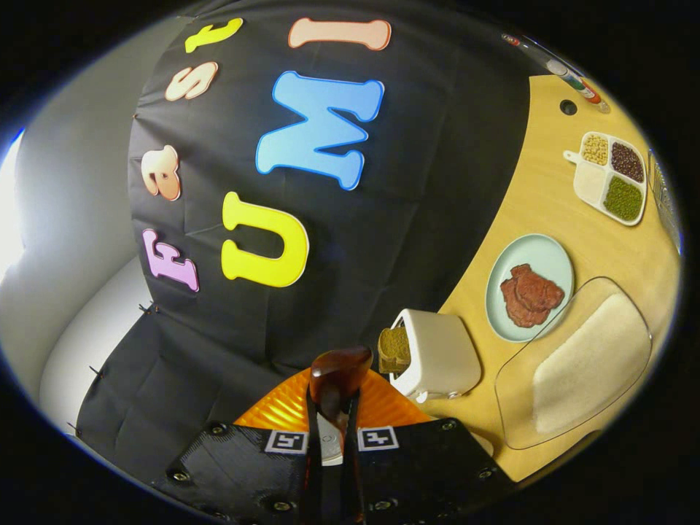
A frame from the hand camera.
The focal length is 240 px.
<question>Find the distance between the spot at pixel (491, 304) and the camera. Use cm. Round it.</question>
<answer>41</answer>
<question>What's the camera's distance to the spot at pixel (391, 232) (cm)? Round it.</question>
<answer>61</answer>
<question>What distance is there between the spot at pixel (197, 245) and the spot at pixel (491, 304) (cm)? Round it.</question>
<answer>88</answer>
